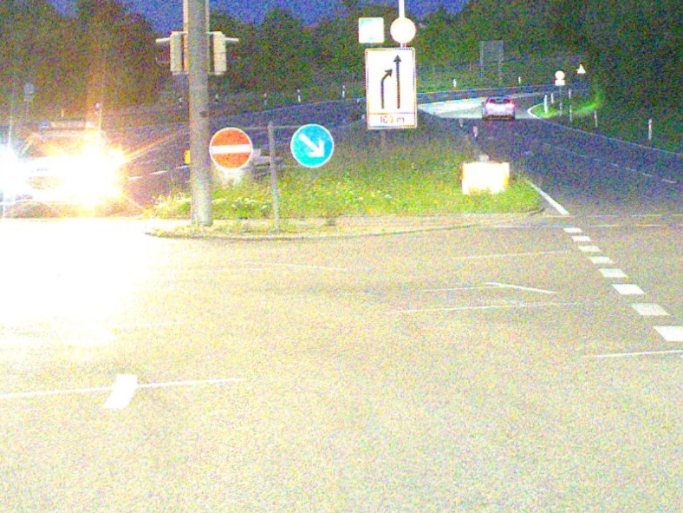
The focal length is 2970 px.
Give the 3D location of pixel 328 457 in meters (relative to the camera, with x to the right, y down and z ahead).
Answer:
(-0.06, 0.94, 14.09)

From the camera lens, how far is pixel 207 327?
927 inches

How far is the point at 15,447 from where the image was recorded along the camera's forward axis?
48.0 feet

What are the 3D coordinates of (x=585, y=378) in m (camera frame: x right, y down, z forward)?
(1.52, 0.76, 18.47)

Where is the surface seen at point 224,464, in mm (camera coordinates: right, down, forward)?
(-535, 950, 13730)

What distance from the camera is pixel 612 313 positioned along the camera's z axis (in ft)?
80.7

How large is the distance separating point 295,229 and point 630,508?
2936 centimetres

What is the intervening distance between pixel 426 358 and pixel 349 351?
965 millimetres

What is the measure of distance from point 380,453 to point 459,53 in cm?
6042

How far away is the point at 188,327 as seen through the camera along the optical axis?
23.5 metres

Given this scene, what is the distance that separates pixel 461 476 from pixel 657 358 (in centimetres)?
694

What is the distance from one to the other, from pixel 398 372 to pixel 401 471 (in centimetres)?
549

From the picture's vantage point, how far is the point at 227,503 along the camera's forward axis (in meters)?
12.3

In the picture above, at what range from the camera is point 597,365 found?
19.5 metres

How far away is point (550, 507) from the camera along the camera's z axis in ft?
39.9

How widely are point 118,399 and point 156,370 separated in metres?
2.02

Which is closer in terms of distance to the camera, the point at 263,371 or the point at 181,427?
the point at 181,427

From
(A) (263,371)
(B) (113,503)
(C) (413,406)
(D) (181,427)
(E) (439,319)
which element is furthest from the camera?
(E) (439,319)

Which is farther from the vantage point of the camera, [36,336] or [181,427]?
[36,336]

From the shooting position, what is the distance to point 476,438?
14.8 meters

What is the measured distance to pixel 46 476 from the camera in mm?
13378

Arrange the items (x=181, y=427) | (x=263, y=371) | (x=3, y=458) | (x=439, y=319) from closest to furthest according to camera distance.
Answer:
(x=3, y=458), (x=181, y=427), (x=263, y=371), (x=439, y=319)

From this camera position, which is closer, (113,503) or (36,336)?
(113,503)
